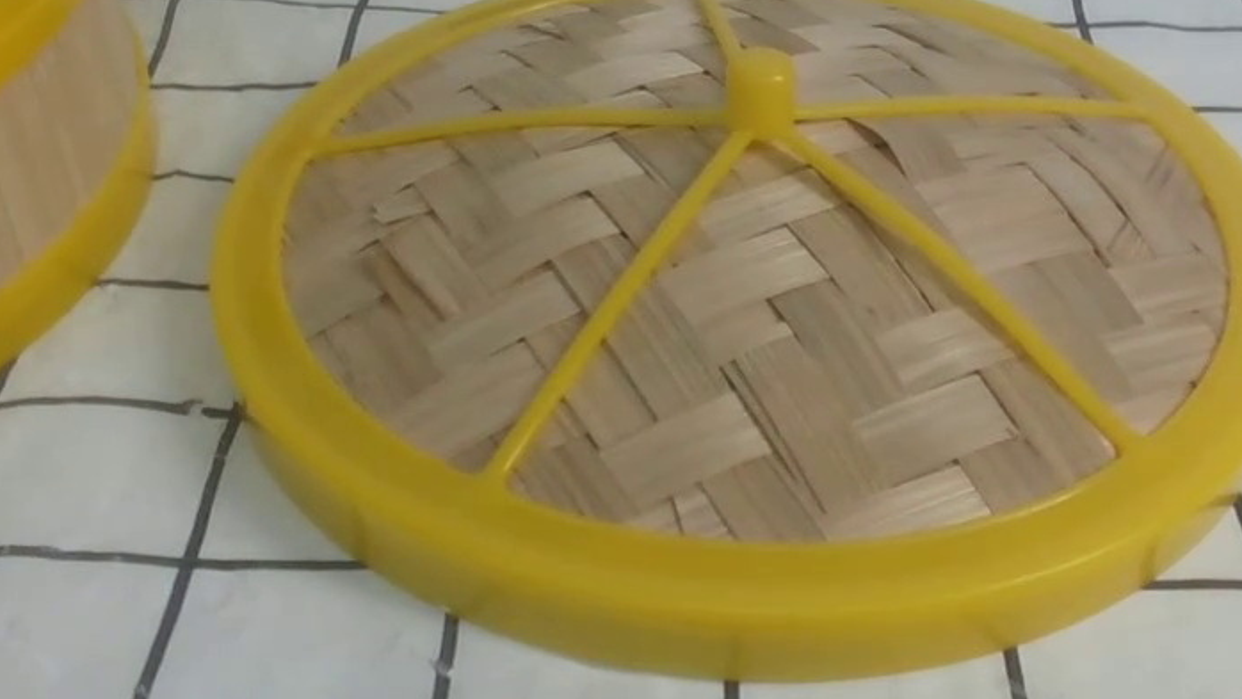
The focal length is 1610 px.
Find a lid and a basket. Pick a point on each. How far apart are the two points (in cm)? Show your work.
Lid: at (885, 249), depth ≈ 31.8 cm
Basket: at (758, 289), depth ≈ 31.1 cm
Difference in the image plane ≈ 2.7 cm
Depth difference = 31.8 - 31.1 = 0.7 cm
Straight-line distance = sqrt(difference in the image plane^2 + depth difference^2) = sqrt(2.7^2 + 0.7^2) = 2.8 cm
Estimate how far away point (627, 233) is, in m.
0.323
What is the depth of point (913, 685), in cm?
27.6
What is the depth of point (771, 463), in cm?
28.5
